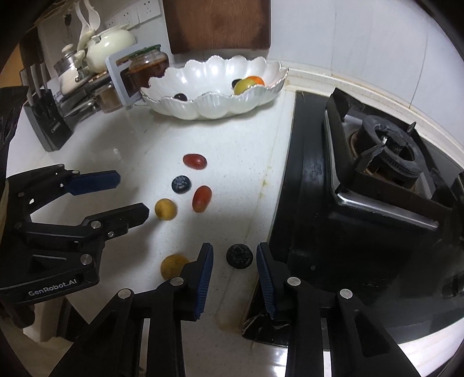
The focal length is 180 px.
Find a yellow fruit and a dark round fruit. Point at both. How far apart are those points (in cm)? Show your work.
Yellow fruit: pixel (173, 265), depth ~ 13.2 cm
Dark round fruit: pixel (239, 255), depth ~ 14.2 cm
Difference in the image plane ~ 5.4 cm
Depth difference = 14.2 - 13.2 = 1.0 cm
Distance = sqrt(difference in the image plane**2 + depth difference**2) = sqrt(5.4**2 + 1.0**2) = 5.5 cm
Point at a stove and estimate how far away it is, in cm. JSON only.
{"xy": [369, 207], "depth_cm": 15.6}
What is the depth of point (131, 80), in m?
0.33
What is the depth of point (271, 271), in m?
0.09
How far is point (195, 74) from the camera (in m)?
0.35
